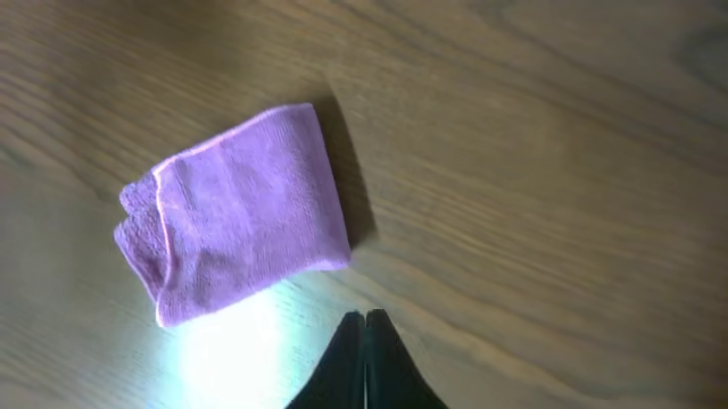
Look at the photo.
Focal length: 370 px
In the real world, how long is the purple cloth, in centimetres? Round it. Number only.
17

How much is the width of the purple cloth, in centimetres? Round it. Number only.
11

